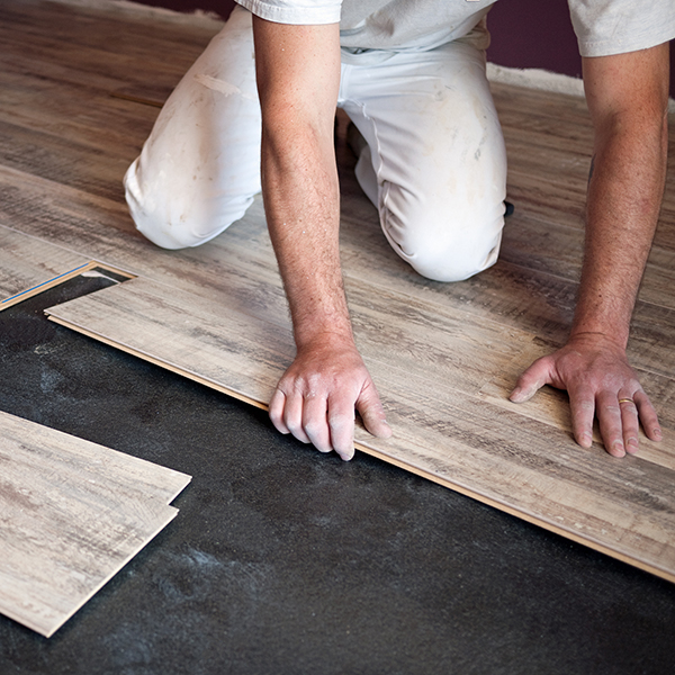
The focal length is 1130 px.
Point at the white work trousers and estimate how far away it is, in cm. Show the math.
Pixel: (395, 167)
Edges: (145, 143), (503, 160)
Size in the image = √((503 − 145)² + (160 − 143)²) = 358 px
Physical size ≈ 52.0 cm
Depth = focal length × physical size / size in the image = 1130 × 52.0 / 358 = 164.1 cm
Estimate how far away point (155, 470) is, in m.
1.24
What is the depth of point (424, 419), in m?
1.33
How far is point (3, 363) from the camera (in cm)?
140.0
